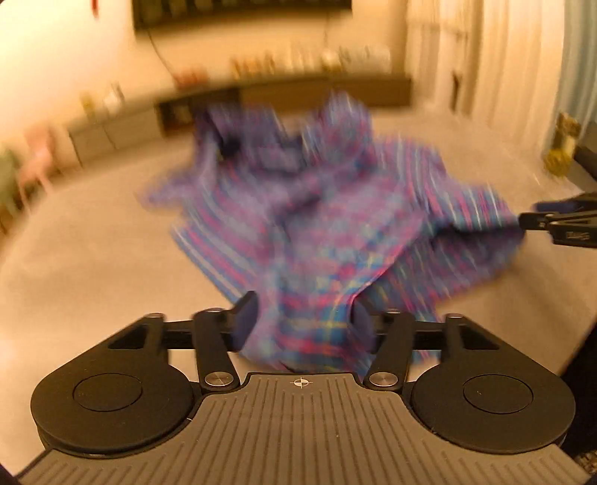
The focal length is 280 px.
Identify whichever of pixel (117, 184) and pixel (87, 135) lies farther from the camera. pixel (87, 135)
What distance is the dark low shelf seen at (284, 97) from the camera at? around 1.58 m
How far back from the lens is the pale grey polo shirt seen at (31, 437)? I can't tell, because I don't see any pale grey polo shirt.
